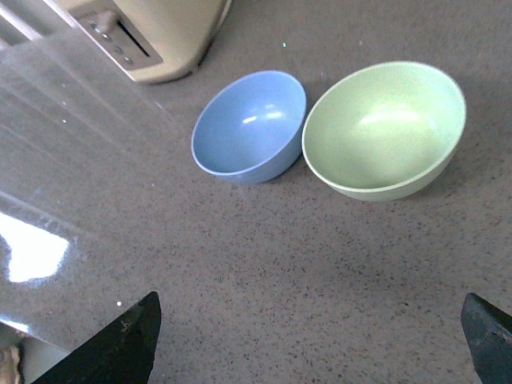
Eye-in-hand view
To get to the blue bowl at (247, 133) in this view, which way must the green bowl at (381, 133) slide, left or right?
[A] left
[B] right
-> [A]
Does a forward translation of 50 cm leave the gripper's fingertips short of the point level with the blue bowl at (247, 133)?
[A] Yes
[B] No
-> [B]
